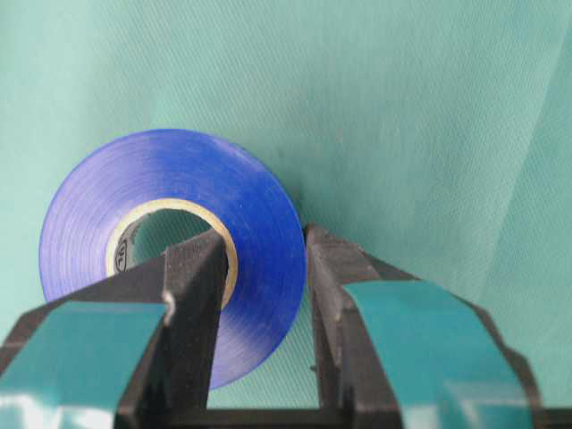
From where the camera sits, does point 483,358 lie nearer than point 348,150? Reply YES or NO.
YES
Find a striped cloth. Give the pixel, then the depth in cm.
striped cloth not found
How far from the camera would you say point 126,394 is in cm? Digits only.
7.8
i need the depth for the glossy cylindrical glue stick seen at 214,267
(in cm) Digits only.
can't see any glossy cylindrical glue stick
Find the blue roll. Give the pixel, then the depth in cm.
169,233, 18.5 cm
